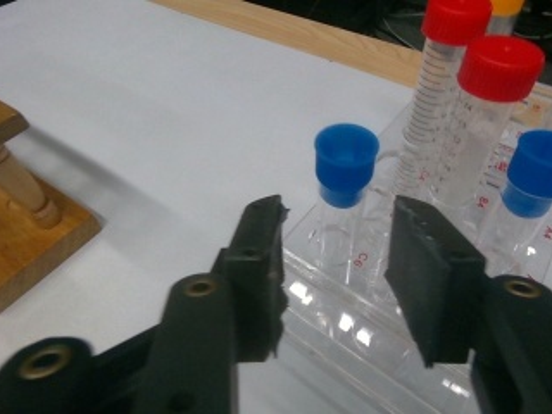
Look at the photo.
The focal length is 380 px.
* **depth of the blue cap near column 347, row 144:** 9.7cm
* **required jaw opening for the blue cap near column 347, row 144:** 1.4cm
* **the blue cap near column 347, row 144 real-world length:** 2.2cm
